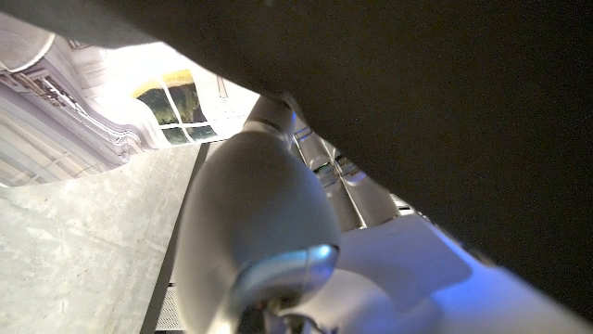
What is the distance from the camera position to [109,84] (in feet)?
1.455

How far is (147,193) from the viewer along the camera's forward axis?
45.45 inches

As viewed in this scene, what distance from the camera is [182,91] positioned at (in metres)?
0.515

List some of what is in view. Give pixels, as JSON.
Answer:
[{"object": "dark backpack fabric", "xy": [418, 93]}]

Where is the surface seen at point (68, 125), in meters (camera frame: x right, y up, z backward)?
(-0.614, 0.127, -0.550)

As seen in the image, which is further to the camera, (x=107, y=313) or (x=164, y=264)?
(x=164, y=264)

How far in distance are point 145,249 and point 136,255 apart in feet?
0.164

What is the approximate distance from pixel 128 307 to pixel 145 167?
64.8 cm

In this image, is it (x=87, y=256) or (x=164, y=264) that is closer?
(x=87, y=256)

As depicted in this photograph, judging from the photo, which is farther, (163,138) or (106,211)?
(106,211)

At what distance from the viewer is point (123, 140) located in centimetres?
59.6

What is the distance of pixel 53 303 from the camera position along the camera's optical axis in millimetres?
732

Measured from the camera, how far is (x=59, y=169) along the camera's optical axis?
2.249 ft

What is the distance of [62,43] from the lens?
1.275 feet

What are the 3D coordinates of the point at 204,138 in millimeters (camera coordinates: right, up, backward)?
(-272, 103, -600)

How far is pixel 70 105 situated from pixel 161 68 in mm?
220

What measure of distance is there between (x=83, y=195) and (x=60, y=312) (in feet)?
1.300

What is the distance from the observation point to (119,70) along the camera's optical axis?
0.426 meters
